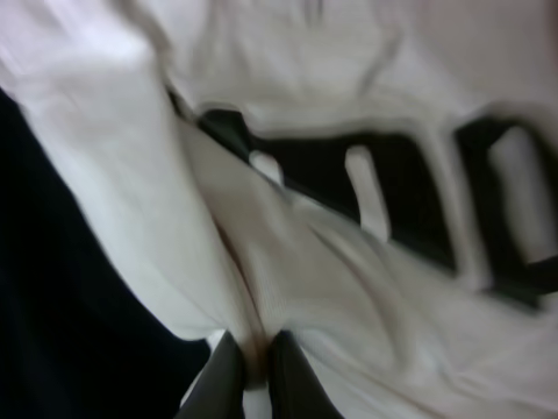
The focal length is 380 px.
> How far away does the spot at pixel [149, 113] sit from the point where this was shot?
The spot at pixel [149, 113] sits 147 mm from the camera.
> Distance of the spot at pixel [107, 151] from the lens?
The distance between the camera and the spot at pixel [107, 151] comes out to 148 mm.
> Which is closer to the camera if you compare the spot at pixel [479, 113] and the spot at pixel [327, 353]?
Comparing the spot at pixel [479, 113] with the spot at pixel [327, 353], the nearer to the camera is the spot at pixel [327, 353].
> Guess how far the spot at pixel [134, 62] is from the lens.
The photo places the spot at pixel [134, 62] at a depth of 150 mm.
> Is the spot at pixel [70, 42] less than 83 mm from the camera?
nope
